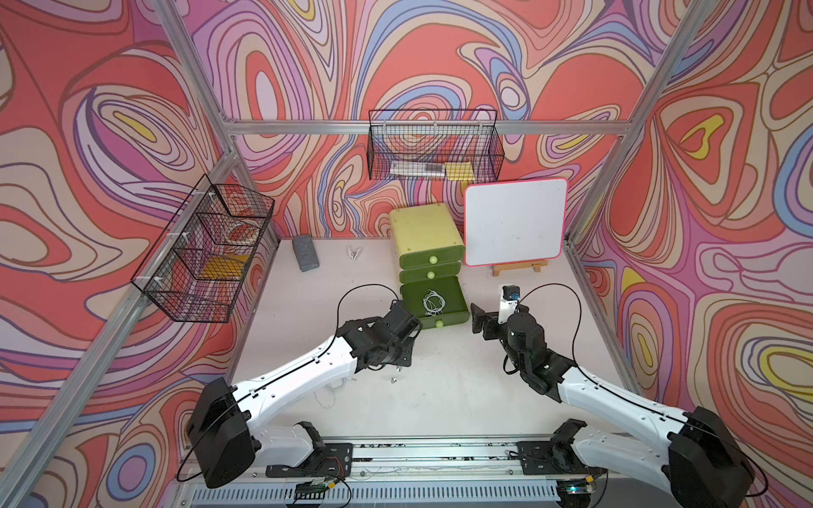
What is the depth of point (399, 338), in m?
0.611
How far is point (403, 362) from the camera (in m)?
0.694
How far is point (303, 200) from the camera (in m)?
1.130
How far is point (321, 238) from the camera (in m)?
1.261
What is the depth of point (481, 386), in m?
0.868
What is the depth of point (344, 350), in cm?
51.6
